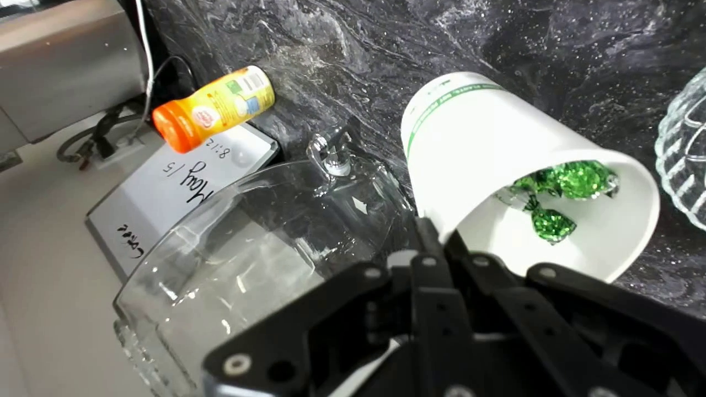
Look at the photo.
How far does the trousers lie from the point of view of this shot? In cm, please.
I don't see any trousers in this image.

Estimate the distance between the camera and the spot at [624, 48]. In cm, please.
Somewhere near 25.5cm.

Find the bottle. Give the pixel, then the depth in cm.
[221, 107], 59.6cm

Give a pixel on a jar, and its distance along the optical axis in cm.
[221, 276], 43.8cm

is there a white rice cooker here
No.

